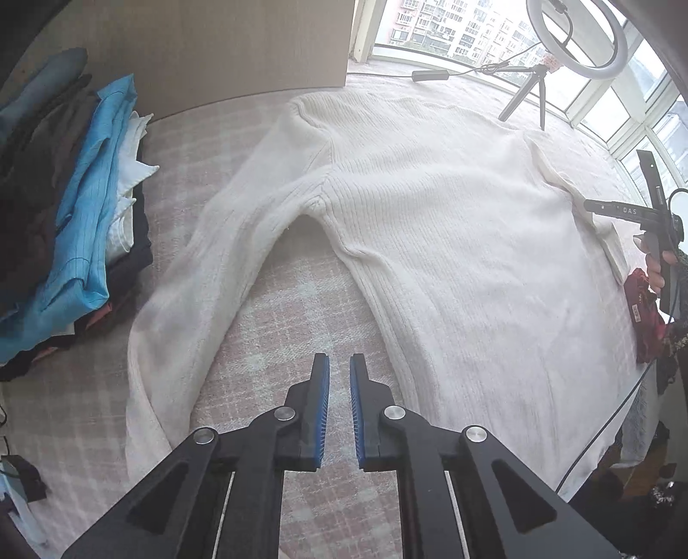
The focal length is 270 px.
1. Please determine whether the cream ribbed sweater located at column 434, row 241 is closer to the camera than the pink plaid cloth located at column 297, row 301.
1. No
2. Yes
1
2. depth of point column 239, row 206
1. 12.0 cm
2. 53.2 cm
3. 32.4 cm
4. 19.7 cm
4
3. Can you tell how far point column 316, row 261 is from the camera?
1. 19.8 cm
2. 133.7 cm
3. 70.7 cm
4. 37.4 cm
1
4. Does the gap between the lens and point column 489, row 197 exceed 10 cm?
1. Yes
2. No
1
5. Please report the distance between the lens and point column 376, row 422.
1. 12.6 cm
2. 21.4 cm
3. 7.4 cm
3
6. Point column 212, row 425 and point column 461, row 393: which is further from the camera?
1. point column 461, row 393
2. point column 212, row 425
1
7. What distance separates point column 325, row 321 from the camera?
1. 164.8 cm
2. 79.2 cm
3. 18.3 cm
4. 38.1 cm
3
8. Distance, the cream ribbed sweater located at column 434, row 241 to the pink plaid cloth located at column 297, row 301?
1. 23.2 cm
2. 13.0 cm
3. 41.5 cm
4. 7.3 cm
2
